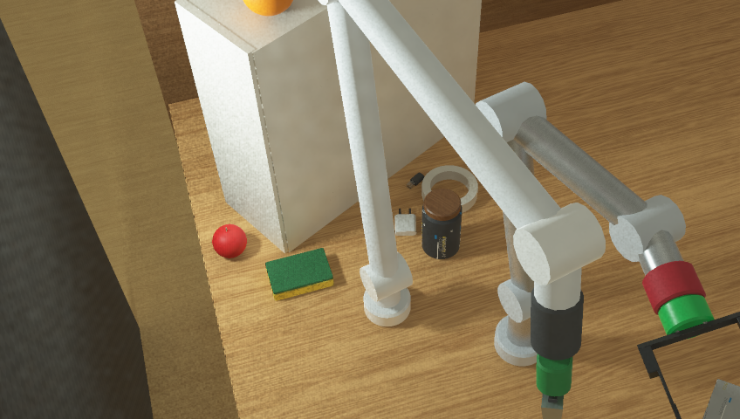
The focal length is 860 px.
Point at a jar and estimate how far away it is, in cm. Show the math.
Location: (441, 223)
Opposite edges: (422, 223), (461, 224)
Size in pixels = √((461 - 422)² + (224 - 223)²) = 39 px
Real size ≈ 6.7 cm
Depth = focal length × real size / size in pixels = 860 × 6.7 / 39 = 147.7 cm
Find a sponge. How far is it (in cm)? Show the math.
Location: (299, 274)
Opposite edges: (270, 281), (329, 266)
Size in pixels = √((329 - 270)² + (281 - 266)²) = 61 px
Real size ≈ 10.8 cm
Depth = focal length × real size / size in pixels = 860 × 10.8 / 61 = 152.3 cm
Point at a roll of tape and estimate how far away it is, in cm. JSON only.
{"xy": [455, 175], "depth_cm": 169.2}
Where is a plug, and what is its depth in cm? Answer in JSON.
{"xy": [405, 223], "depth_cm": 161.8}
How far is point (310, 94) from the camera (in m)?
1.388
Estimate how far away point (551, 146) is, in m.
1.131
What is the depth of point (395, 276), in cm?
141.6
